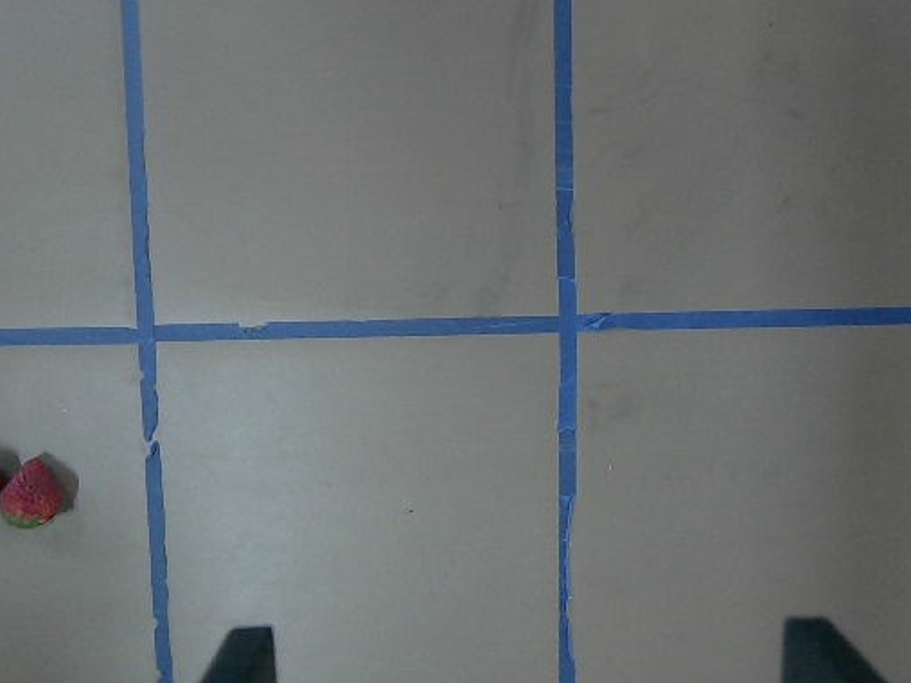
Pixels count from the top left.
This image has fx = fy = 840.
How far apart are the jaw tips and the strawberry at pixel (x=33, y=496)? Give it in inches. Leave out the unit. 15.7
